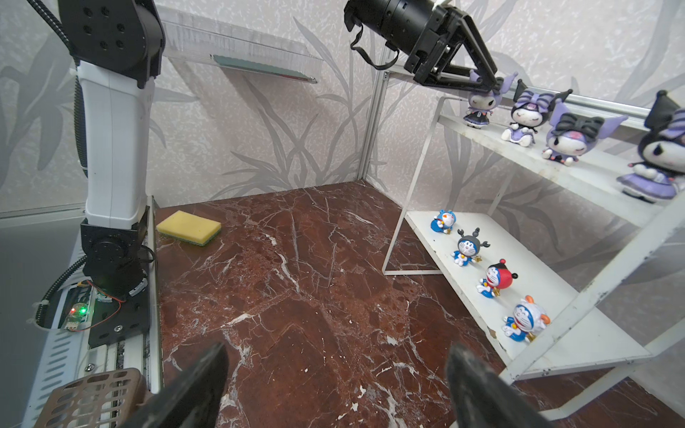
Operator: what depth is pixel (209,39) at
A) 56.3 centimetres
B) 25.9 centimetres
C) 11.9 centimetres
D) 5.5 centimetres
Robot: A
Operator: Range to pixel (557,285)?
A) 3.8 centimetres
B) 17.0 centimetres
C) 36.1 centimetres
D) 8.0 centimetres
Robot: C
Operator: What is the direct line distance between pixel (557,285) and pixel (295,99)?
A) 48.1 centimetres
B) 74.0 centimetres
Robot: B
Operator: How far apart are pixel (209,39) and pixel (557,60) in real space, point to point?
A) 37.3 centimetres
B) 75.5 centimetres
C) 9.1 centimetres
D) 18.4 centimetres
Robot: B
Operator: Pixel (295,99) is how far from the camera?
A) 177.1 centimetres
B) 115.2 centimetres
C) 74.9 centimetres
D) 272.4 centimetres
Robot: C
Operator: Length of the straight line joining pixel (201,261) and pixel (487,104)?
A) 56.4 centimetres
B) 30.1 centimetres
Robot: A
